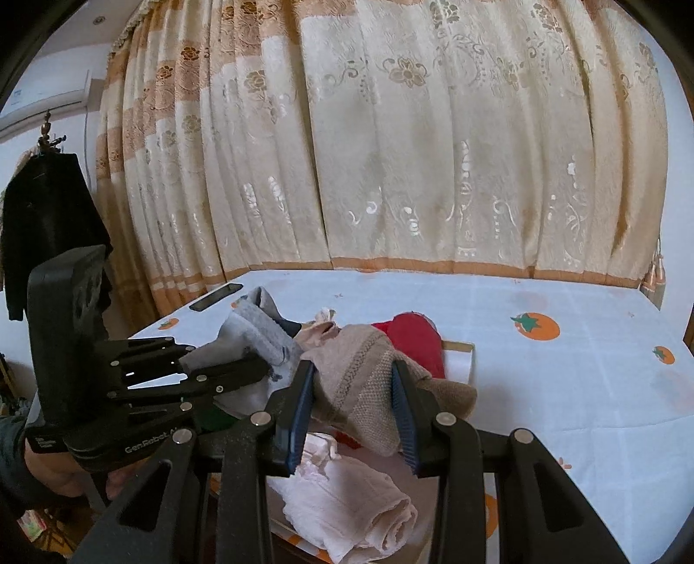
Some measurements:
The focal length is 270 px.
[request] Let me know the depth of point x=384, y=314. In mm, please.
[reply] 461 mm
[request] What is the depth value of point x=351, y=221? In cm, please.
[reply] 63.0 cm
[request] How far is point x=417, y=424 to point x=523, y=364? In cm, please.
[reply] 28.3 cm
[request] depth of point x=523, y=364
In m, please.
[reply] 0.276 m
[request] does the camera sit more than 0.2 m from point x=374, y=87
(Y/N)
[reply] Y
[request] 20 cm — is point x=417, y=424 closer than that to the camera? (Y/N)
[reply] Y
